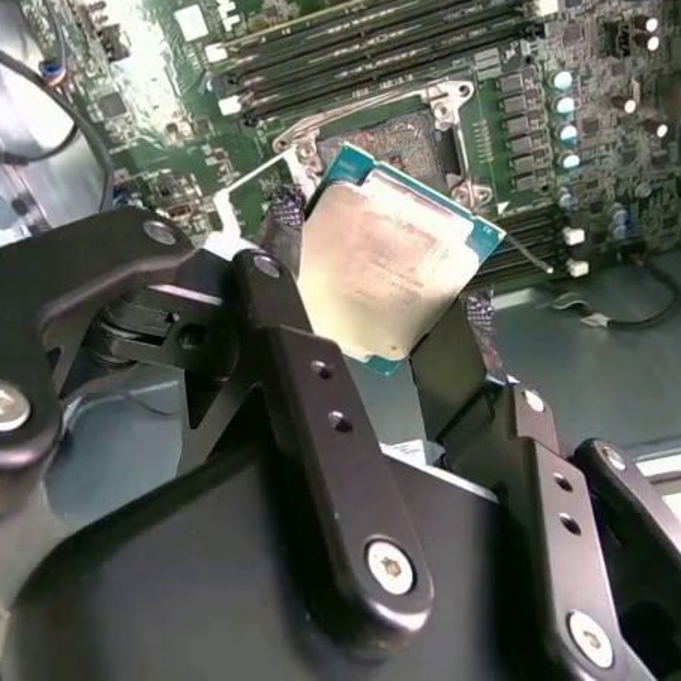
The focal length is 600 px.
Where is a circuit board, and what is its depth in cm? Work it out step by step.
Pixel: (503, 81)
Edges: (90, 117), (666, 117)
Size in the image = 666 − 90 = 576 px
Real size ≈ 28.8 cm
Distance = focal length × real size ÷ size in the image = 600 × 28.8 ÷ 576 = 30.0 cm
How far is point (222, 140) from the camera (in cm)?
30.4
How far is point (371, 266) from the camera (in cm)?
14.3
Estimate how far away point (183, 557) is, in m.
0.059
